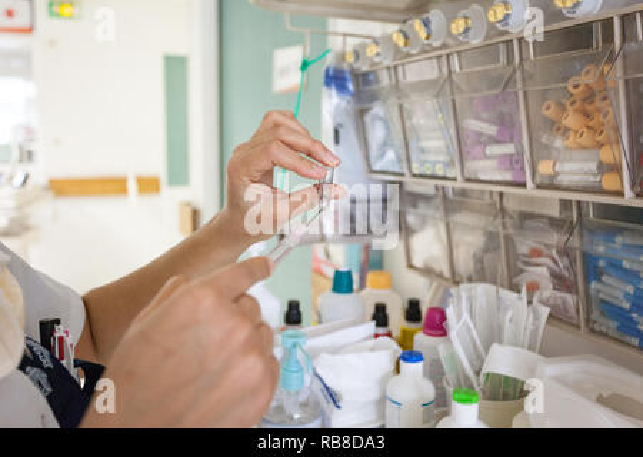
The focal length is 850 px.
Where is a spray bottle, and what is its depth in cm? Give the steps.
Pixel: (293, 390)
Edge pixels: (293, 427), (295, 332)
Apparent size = √((295 - 293)² + (427 - 332)²) = 95 px
Real size ≈ 12.6 cm
Distance = focal length × real size / apparent size = 850 × 12.6 / 95 = 112.7 cm
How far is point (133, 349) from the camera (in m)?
0.74
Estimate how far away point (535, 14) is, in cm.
104.8
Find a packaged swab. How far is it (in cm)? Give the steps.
Pixel: (467, 349)
Edge pixels: (447, 312), (479, 390)
Apparent size = √((479 - 447)² + (390 - 312)²) = 84 px
Real size ≈ 11.0 cm
Distance = focal length × real size / apparent size = 850 × 11.0 / 84 = 111.3 cm
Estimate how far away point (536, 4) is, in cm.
104.8
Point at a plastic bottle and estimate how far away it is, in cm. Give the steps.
Pixel: (430, 350)
Edge pixels: (430, 309), (437, 409)
Apparent size = √((437 - 430)² + (409 - 309)²) = 100 px
Real size ≈ 13.9 cm
Distance = focal length × real size / apparent size = 850 × 13.9 / 100 = 118.2 cm
